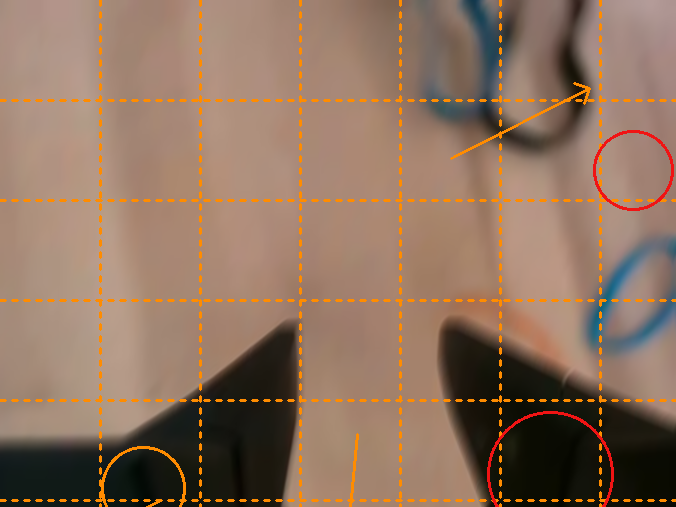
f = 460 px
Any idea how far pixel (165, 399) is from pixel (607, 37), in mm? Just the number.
323

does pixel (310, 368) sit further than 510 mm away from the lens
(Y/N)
N.

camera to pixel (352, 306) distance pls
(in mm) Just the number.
241

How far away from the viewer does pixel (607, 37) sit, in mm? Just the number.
274

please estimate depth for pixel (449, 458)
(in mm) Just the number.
240

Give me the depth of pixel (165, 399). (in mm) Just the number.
225

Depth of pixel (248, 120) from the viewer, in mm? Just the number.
243

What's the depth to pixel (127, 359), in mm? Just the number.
224

